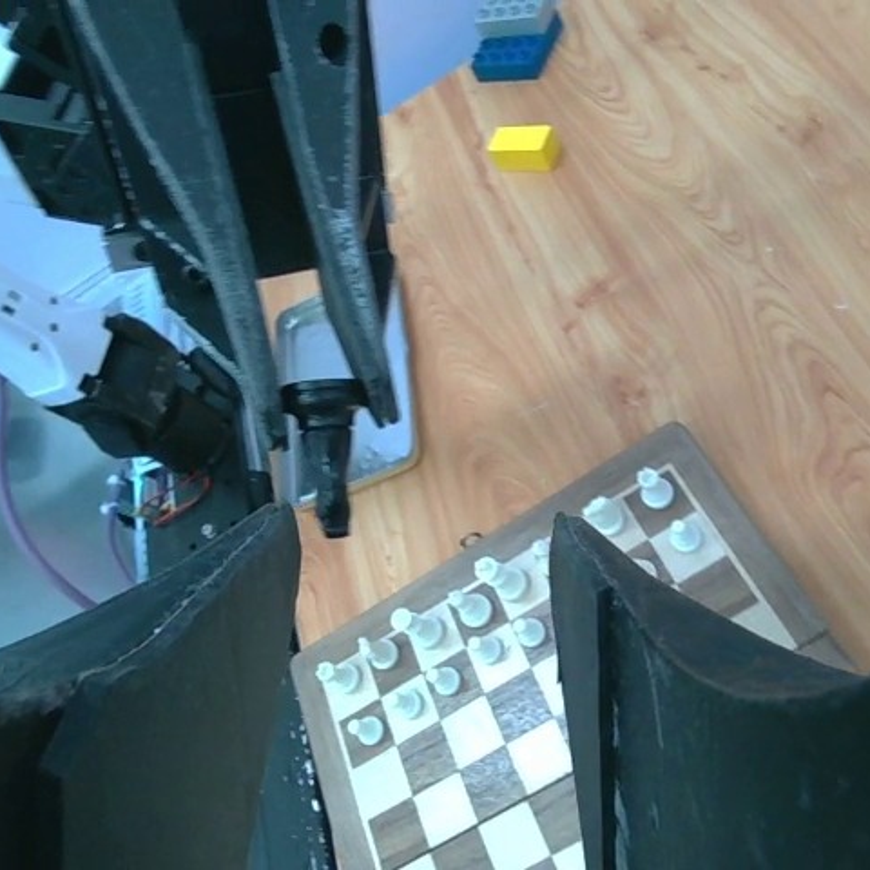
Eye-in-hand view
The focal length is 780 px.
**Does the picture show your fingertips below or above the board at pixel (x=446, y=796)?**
The fingertips appear above the board at pixel (x=446, y=796) in the picture.

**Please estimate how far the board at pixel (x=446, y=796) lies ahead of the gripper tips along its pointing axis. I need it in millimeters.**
The board is 35mm ahead.

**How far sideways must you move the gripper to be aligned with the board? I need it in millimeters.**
Around 3mm to the right.

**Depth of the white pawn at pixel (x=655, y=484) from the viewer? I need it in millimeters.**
429mm, roughly.

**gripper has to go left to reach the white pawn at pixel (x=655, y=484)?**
no

